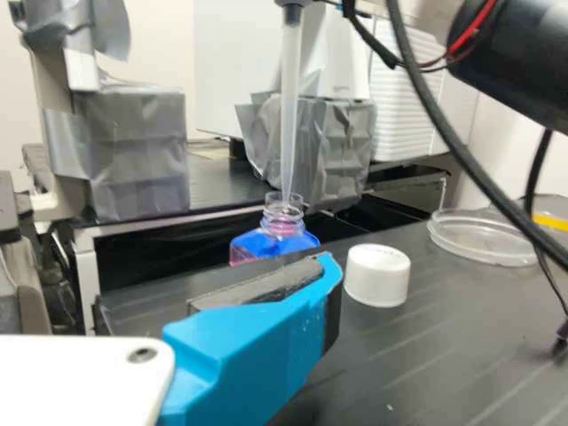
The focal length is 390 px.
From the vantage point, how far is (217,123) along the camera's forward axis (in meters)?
0.680

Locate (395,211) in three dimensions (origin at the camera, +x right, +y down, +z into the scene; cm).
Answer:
(22.0, -0.3, 76.6)

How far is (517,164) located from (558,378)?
1.932 ft

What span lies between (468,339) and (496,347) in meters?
0.014

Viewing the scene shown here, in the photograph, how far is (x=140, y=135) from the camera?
13.42 inches

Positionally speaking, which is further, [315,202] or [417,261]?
[315,202]

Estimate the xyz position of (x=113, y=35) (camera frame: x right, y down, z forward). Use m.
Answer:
(-0.128, -0.133, 0.292)

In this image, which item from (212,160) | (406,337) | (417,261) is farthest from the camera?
(212,160)

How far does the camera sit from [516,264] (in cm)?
30.7

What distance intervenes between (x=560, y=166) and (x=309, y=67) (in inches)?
17.36

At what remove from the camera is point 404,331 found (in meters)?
0.215

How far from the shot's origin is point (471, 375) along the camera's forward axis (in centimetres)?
18.3

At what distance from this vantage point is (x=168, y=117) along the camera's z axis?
0.351 meters

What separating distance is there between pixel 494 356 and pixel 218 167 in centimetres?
50.1

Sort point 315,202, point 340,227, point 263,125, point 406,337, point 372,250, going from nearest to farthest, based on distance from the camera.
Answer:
point 406,337 → point 372,250 → point 315,202 → point 263,125 → point 340,227

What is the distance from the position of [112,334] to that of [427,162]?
0.666 meters

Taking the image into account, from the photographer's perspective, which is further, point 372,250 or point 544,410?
point 372,250

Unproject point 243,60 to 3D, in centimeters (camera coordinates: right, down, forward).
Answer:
(-6.3, -23.9, 60.8)

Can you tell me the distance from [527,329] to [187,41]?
0.997 m

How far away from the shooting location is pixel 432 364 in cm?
19.0

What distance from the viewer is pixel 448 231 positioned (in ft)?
1.214

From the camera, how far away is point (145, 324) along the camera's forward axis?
21.1 centimetres

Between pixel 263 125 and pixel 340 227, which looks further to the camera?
pixel 340 227
